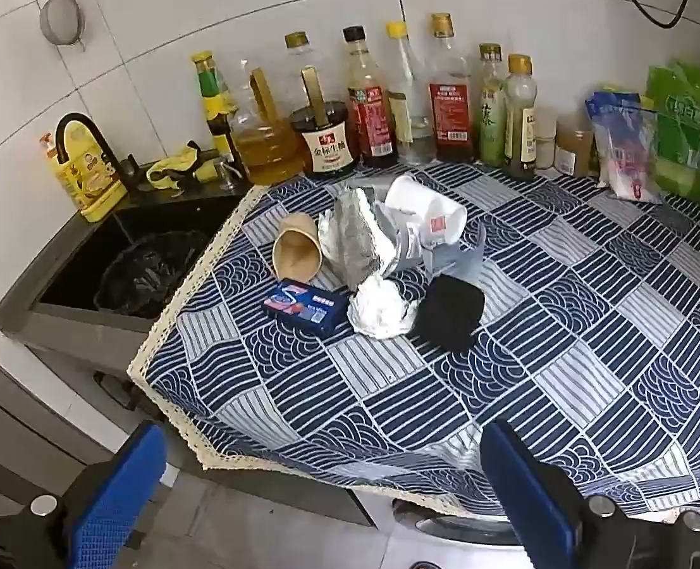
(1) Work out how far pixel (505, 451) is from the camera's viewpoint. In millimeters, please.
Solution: 95 mm
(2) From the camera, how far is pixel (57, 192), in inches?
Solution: 28.4 in
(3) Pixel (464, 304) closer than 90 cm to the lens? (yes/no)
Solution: yes
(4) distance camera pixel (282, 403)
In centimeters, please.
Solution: 36.4 cm
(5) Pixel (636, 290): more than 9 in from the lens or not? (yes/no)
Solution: yes
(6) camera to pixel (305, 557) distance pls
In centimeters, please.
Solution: 95.6 cm
